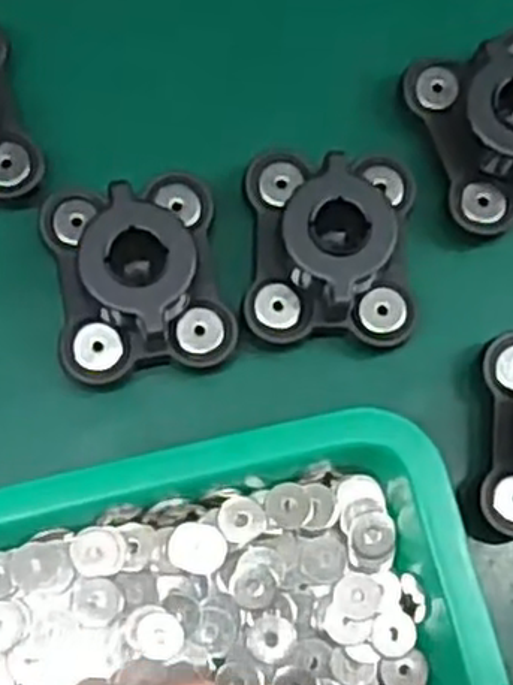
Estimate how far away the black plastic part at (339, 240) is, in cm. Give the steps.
Endpoints: (328, 153), (328, 336)
Physical size ~ 5.3 cm
Size in the image = 336 - 153 = 183 px
Focal length ~ 980 px
Depth = focal length * physical size / size in the image = 980 * 5.3 / 183 = 28.4 cm
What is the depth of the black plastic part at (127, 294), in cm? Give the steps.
Endpoints: (166, 174), (198, 372)
Physical size ~ 5.8 cm
Size in the image = sqrt((198 - 166)**2 + (372 - 174)**2) = 201 px
Depth = focal length * physical size / size in the image = 980 * 5.8 / 201 = 28.3 cm
